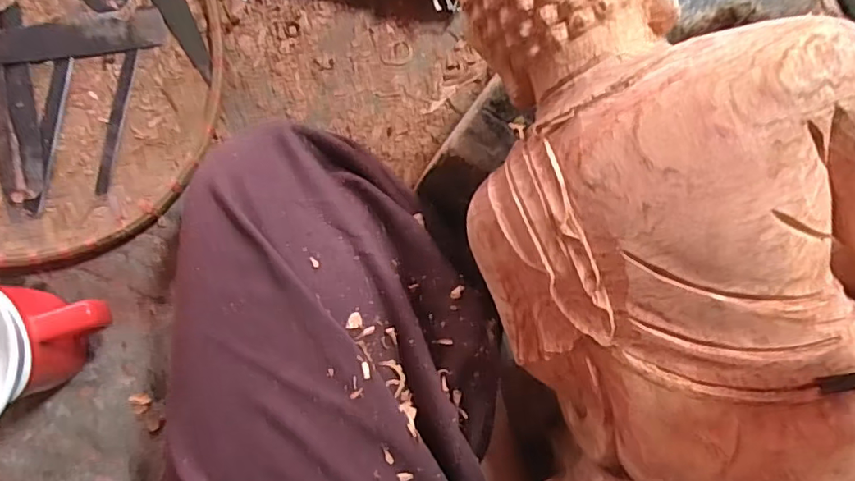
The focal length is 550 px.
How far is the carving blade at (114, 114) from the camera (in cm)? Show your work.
Endpoints: (130, 50), (101, 196)
Physical span ≈ 10.5 cm
Apparent span = √((130 - 101)² + (196 - 50)²) = 149 px
Distance from the camera = focal length × physical span / apparent span = 550 × 10.5 / 149 = 38.8 cm
